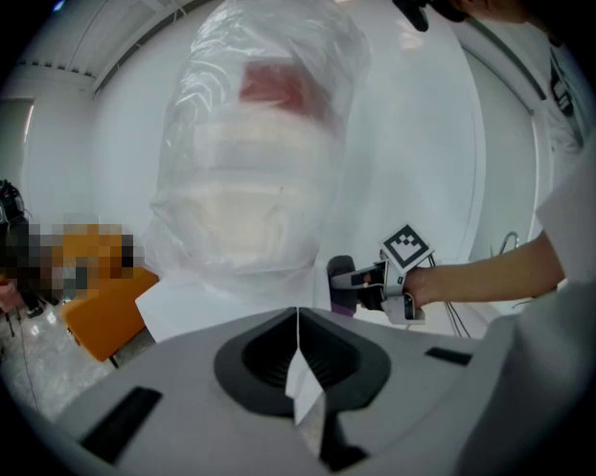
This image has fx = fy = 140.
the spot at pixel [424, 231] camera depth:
19 inches.
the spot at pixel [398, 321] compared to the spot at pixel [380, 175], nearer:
The spot at pixel [398, 321].
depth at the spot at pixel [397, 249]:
8 inches.
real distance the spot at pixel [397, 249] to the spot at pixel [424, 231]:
18 inches.
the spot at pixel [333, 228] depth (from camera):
20 inches.
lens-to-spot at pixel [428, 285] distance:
7 inches.
